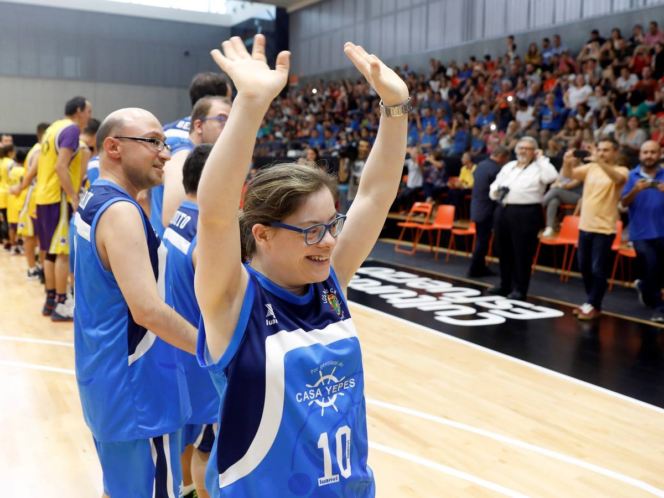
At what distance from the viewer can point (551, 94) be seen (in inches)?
442

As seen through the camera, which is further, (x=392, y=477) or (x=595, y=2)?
(x=595, y=2)

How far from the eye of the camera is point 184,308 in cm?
230

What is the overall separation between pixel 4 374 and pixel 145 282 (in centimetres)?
333

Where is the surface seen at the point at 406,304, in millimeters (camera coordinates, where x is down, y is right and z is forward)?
(574, 776, 6715)

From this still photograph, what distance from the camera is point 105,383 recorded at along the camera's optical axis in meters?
1.86

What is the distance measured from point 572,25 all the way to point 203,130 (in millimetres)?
12461

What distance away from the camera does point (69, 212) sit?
6.09 meters

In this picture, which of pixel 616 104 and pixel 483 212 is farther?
pixel 616 104

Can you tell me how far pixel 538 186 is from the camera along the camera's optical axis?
6785 mm

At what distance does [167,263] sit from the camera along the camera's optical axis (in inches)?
91.3

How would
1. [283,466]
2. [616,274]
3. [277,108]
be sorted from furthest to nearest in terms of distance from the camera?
[277,108]
[616,274]
[283,466]

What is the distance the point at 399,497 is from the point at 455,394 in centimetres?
140

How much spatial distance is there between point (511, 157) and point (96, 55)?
19.2 m

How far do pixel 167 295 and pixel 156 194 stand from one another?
1211 millimetres

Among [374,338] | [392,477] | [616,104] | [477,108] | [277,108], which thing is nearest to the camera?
[392,477]

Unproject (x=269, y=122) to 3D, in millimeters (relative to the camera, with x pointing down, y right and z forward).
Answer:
(-4449, -2204, 22879)

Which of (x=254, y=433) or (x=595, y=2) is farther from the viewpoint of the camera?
(x=595, y=2)

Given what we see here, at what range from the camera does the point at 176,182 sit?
8.68ft

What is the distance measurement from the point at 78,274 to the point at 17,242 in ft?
31.5

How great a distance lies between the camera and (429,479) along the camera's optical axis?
9.87 ft

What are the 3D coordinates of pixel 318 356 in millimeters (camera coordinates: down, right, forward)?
(220, -27, 1327)

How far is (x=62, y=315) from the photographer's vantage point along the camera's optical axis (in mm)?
5947
